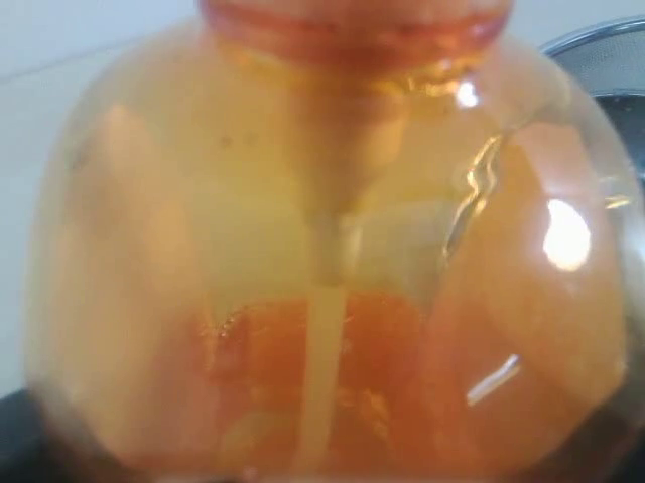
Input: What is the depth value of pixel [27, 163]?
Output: Approx. 34.3cm
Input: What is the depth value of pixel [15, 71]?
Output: Approx. 38.6cm
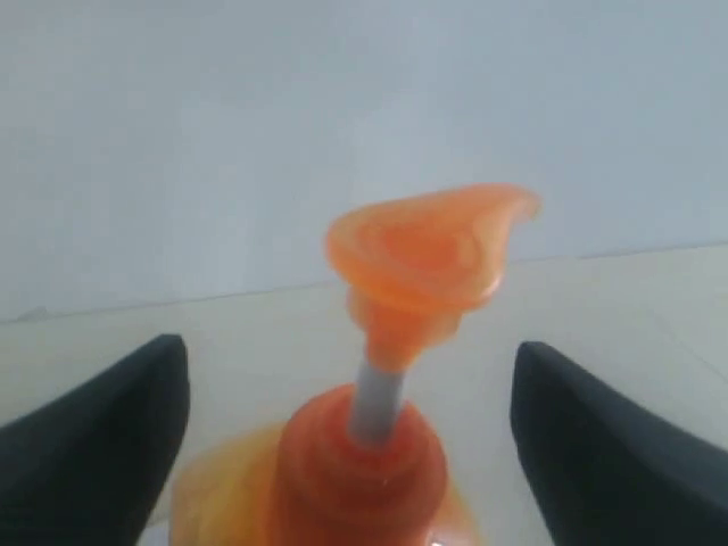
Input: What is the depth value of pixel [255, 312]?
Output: Approx. 50.9cm
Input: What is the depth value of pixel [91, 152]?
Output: Approx. 40.3cm
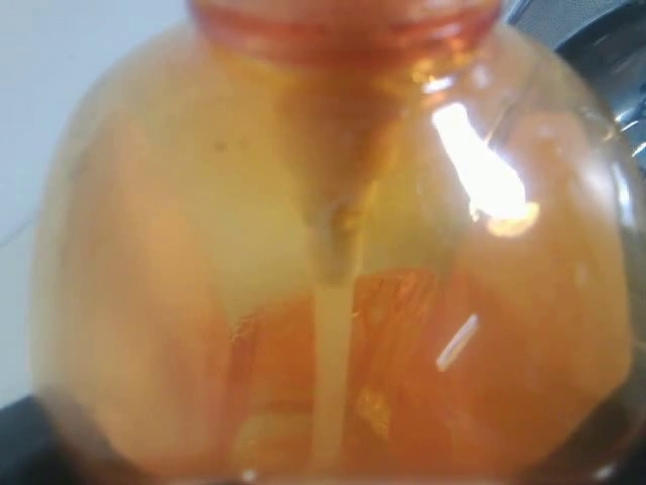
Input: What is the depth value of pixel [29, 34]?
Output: Approx. 30.8cm
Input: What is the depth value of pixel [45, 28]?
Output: Approx. 31.1cm
